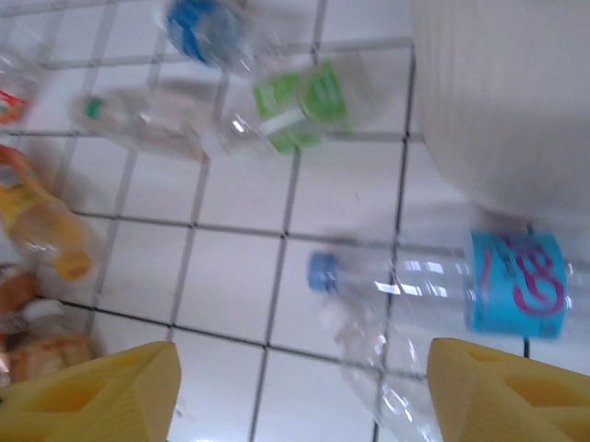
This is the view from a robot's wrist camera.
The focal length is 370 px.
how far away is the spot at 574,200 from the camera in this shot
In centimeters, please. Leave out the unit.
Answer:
19.6
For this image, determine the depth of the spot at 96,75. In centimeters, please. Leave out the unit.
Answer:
46.6
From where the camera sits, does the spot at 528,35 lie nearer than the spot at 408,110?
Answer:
Yes
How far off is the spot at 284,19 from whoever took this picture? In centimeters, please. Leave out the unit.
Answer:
39.7
